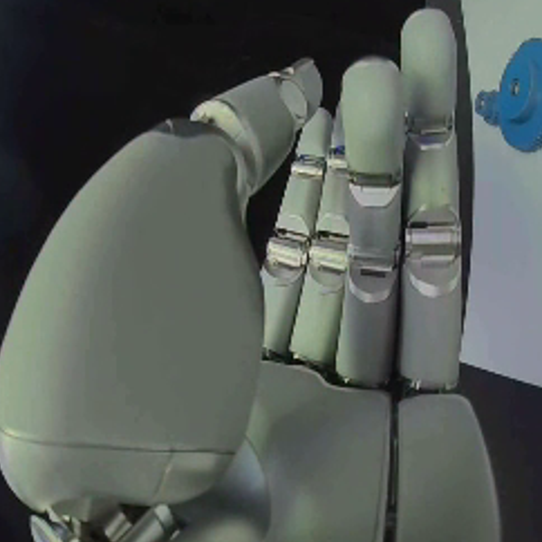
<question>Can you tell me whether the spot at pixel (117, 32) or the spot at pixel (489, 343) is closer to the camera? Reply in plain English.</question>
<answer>That's the spot at pixel (489, 343).</answer>
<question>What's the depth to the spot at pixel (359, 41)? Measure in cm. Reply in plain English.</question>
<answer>Around 60.1 cm.</answer>
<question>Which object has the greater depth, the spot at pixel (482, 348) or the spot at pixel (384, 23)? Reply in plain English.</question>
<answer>The farther one is the spot at pixel (384, 23).</answer>
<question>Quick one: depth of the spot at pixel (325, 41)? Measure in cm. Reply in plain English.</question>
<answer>60.3 cm or so.</answer>
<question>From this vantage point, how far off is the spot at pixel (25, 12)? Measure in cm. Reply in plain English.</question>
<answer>About 61.8 cm.</answer>
